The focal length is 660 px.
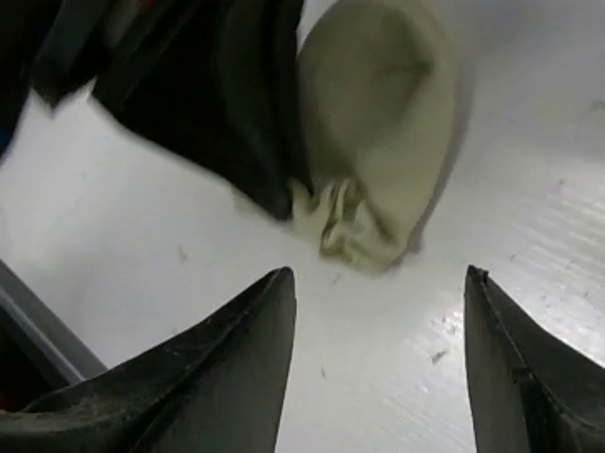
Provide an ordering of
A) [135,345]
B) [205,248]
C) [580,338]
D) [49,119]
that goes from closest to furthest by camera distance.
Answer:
[580,338] < [205,248] < [135,345] < [49,119]

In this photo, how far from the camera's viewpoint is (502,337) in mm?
99

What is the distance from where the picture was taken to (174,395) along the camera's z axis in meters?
0.084

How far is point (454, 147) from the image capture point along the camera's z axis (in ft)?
0.806

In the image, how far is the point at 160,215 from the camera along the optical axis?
14.64 inches

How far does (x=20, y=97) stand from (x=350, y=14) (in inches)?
13.07

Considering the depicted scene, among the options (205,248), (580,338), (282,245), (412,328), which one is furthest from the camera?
(205,248)

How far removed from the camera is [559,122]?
21.7 cm

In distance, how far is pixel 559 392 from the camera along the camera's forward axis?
78 mm

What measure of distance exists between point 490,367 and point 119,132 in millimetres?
350

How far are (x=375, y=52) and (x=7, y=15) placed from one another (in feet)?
1.027

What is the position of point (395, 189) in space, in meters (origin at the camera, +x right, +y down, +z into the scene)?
(0.037, -0.015, 0.258)

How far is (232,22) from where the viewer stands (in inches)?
7.48

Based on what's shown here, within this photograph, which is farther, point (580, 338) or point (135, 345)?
point (135, 345)

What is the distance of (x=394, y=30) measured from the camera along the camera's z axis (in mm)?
250

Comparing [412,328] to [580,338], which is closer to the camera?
[580,338]

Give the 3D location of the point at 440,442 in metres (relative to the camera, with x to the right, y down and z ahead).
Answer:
(0.051, 0.079, 0.237)

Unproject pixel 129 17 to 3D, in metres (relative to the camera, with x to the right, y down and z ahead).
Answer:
(-0.049, -0.060, 0.195)

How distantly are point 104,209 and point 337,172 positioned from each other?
0.641 feet

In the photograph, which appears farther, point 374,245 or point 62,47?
point 374,245

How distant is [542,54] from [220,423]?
183mm

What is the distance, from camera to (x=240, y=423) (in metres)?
0.106

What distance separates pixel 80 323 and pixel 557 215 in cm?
30.1
